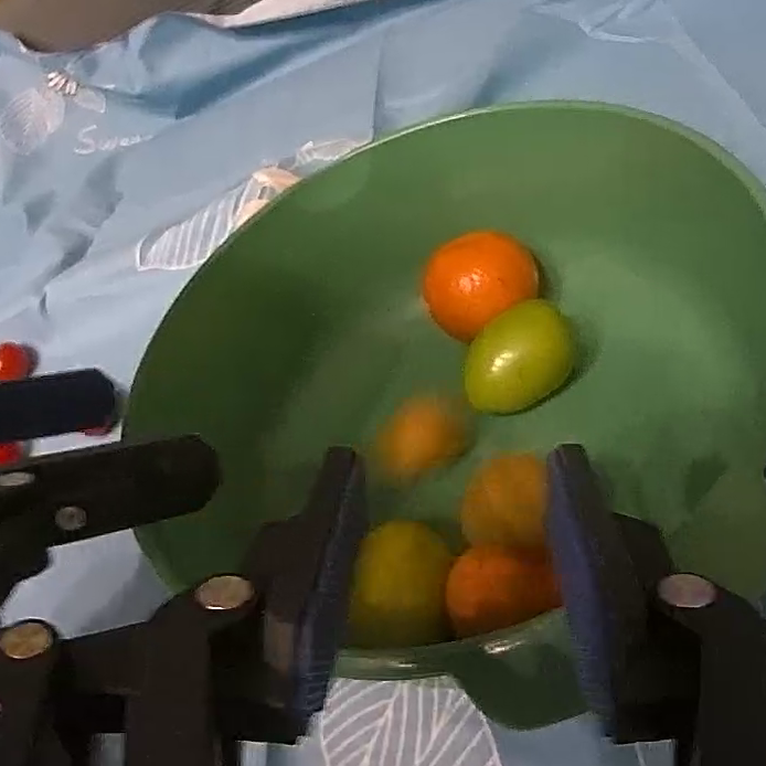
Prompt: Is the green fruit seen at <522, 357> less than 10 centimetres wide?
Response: Yes

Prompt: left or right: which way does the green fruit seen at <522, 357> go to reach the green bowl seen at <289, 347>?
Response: Left

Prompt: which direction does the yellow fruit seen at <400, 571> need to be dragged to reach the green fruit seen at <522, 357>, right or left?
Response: Right

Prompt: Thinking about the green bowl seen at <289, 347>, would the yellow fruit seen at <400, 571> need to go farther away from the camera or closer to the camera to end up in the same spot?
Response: Farther

